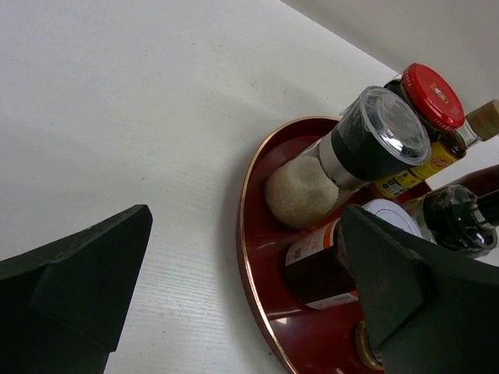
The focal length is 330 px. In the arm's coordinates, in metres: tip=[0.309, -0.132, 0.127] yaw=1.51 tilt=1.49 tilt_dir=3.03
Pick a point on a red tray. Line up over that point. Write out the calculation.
Red tray: pixel (310, 340)
Where the gripper would land: (166, 278)
Offset right in the picture: about 0.121 m
Offset up in the picture: about -0.032 m
Picture right, in the arm's axes = (cos(yaw), sin(yaw)) = (cos(1.51), sin(1.51)) = (0.061, 0.998)
Picture up, in the arm's axes = (-sin(yaw), cos(yaw)) = (-0.998, 0.061)
Move = offset right * picture right + offset up * picture up = 0.121 * (0.061, 0.998) + (-0.032) * (-0.998, 0.061) = (0.039, 0.119) m
Goal = tip + move = (0.309, -0.132) + (0.039, 0.119) = (0.348, -0.013) m
Distance to move = sqrt(0.039^2 + 0.119^2) = 0.125 m
Lined up before the move (within 0.02 m)? 0.125 >= 0.02, so no
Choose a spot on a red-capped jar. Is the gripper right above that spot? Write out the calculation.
Red-capped jar: pixel (422, 88)
Where the gripper would land: (166, 278)
Offset right in the picture: about 0.137 m
Offset up in the picture: about 0.131 m
Picture right, in the arm's axes = (cos(yaw), sin(yaw)) = (cos(1.51), sin(1.51)) = (0.061, 0.998)
Picture up, in the arm's axes = (-sin(yaw), cos(yaw)) = (-0.998, 0.061)
Move = offset right * picture right + offset up * picture up = 0.137 * (0.061, 0.998) + 0.131 * (-0.998, 0.061) = (-0.122, 0.145) m
Goal = tip + move = (0.309, -0.132) + (-0.122, 0.145) = (0.187, 0.013) m
Distance to move = sqrt((-0.122)^2 + 0.145^2) = 0.189 m
Lined up (within 0.02 m)? 0.189 >= 0.02, so no
